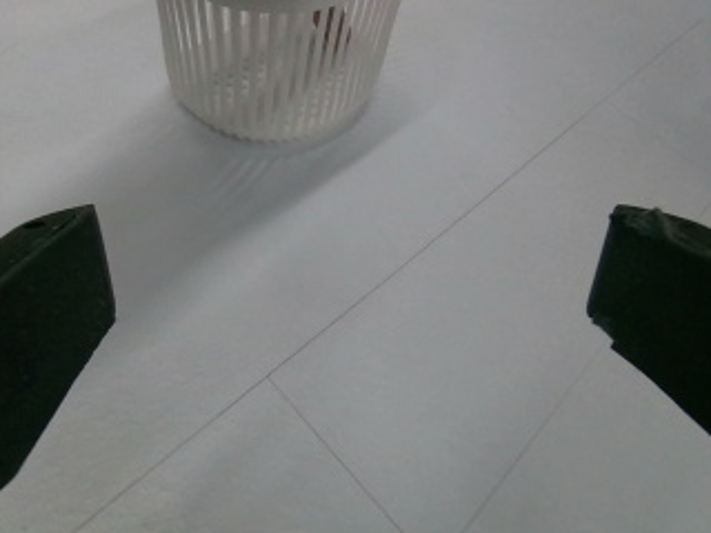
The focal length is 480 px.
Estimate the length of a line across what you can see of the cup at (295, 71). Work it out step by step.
Physical span ≈ 11.2 cm
Opposite edges: (167, 71), (378, 71)
Span in the image = 378 − 167 = 211 px
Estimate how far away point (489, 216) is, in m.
0.26
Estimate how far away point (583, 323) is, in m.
0.23
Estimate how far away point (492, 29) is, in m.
0.36
